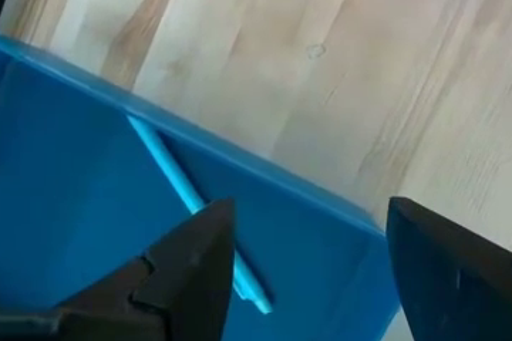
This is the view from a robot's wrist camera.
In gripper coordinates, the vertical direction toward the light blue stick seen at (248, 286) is down.
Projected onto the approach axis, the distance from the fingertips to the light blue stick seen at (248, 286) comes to 0.111 m.
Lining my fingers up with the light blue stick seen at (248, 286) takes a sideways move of 0.026 m left.
